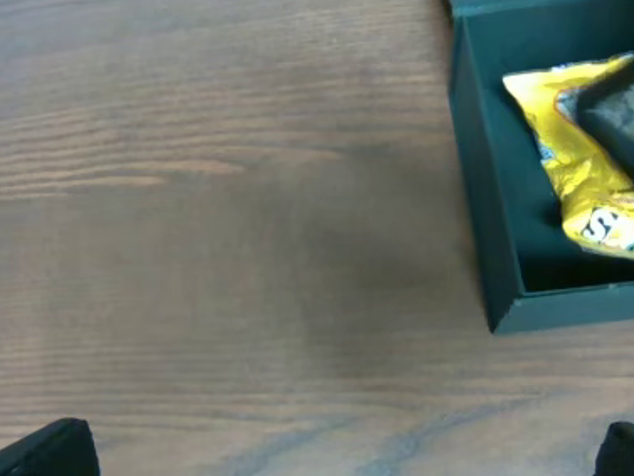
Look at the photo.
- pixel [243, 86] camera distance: 17.0 inches
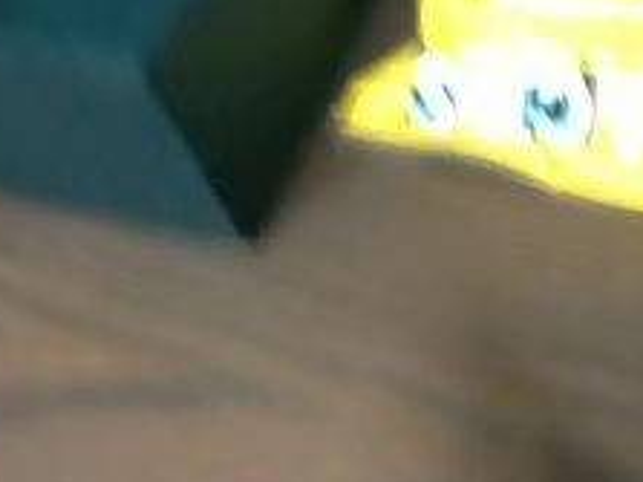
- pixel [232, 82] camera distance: 9.2 inches
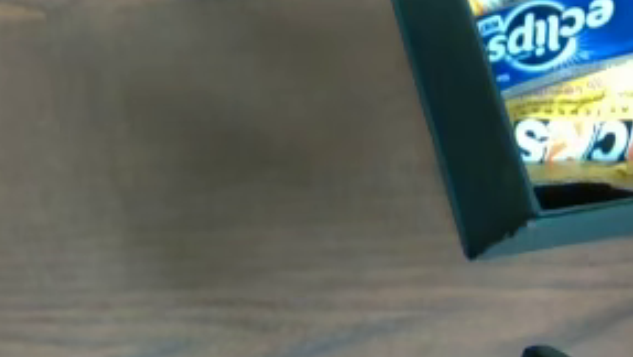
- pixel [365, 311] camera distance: 13.5 inches
